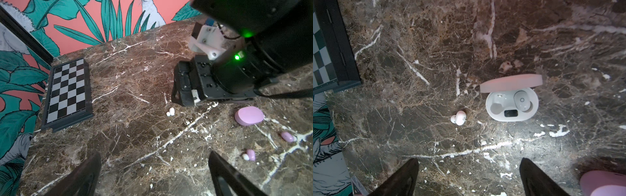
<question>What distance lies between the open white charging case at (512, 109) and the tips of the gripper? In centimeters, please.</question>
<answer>About 7.9 cm.</answer>
